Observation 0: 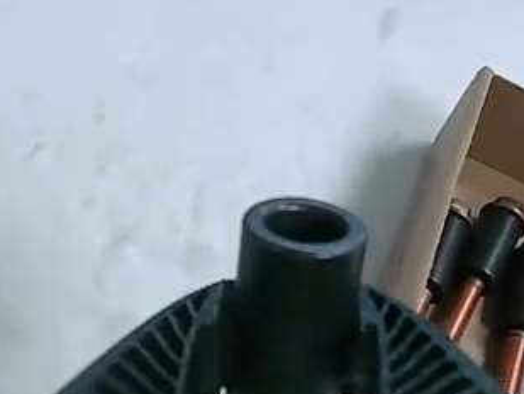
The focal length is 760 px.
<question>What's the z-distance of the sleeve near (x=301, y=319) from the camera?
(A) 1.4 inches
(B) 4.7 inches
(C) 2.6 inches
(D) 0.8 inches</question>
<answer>B</answer>
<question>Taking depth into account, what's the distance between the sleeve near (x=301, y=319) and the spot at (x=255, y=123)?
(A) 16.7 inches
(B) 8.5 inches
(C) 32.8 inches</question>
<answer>B</answer>
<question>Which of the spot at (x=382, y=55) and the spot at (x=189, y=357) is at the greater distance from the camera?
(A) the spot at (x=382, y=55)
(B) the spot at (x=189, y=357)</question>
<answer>A</answer>
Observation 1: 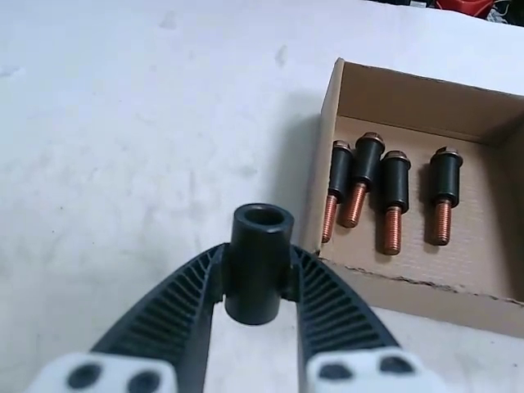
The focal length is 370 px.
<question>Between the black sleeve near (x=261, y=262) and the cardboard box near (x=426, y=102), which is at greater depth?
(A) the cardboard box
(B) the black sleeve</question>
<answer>A</answer>
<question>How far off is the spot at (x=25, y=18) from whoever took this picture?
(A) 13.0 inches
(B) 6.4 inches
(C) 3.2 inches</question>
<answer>A</answer>
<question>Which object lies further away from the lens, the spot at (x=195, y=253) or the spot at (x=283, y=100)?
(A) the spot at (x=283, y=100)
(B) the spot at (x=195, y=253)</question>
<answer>A</answer>
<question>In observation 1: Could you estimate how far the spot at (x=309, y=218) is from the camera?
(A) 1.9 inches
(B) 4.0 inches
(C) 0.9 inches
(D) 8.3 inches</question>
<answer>D</answer>
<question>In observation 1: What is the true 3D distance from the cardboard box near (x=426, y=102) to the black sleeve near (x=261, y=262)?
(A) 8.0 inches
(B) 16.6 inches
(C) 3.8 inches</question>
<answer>A</answer>
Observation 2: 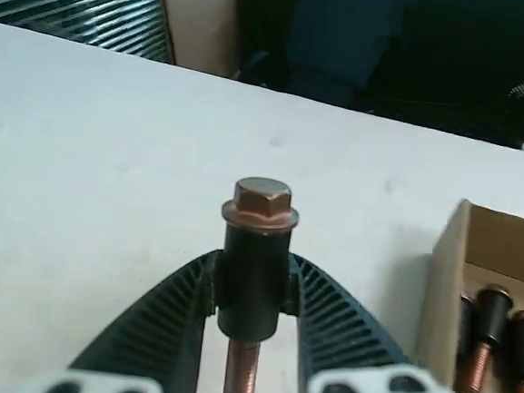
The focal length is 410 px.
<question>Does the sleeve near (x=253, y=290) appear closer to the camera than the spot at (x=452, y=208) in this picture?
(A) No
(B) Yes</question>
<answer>B</answer>
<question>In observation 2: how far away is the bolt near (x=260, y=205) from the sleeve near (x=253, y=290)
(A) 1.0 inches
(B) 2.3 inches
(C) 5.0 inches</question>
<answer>A</answer>
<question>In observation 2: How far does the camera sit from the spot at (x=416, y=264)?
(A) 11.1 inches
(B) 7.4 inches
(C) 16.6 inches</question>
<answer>A</answer>
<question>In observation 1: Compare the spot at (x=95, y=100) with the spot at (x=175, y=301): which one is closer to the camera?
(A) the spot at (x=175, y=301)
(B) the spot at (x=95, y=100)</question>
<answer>A</answer>
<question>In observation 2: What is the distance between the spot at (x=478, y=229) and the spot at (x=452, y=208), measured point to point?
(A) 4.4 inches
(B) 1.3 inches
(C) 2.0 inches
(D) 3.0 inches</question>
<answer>D</answer>
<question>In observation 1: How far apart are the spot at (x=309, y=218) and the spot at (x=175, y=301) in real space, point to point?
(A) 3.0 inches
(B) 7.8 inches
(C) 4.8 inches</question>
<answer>C</answer>
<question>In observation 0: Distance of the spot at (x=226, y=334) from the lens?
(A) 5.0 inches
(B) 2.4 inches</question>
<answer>A</answer>
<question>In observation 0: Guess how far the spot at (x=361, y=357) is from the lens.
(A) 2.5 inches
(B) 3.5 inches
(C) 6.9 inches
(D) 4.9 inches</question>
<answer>D</answer>
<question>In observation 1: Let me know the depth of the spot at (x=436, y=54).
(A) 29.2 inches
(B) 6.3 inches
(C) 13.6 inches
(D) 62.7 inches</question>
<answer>C</answer>
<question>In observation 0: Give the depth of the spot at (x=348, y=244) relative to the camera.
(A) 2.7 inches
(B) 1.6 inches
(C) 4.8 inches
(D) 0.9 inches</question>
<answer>C</answer>
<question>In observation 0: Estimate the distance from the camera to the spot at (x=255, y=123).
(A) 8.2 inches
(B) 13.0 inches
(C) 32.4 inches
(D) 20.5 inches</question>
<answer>B</answer>
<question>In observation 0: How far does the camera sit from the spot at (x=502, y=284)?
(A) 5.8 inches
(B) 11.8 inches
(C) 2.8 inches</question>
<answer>B</answer>
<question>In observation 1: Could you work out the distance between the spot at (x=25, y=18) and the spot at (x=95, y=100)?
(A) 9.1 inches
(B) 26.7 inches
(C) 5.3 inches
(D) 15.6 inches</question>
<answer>C</answer>
